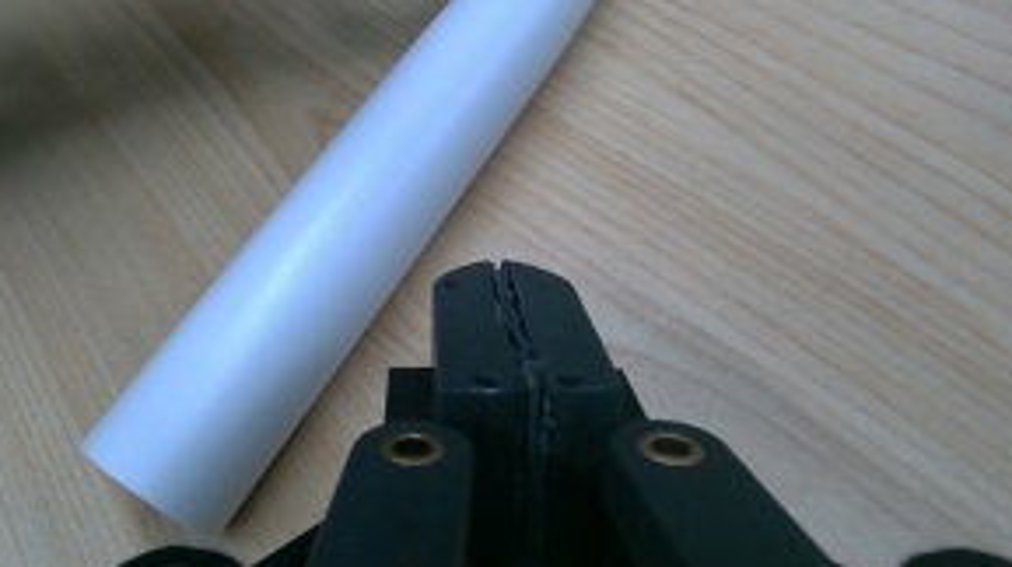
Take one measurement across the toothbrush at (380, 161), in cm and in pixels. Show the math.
Real size ≈ 2.5 cm
Opposite edges: (340, 133), (451, 212)
Size in pixels = √((451 - 340)² + (212 - 133)²) = 136 px
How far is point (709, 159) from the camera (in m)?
0.144
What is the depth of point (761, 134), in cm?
14.4
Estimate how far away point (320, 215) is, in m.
0.128
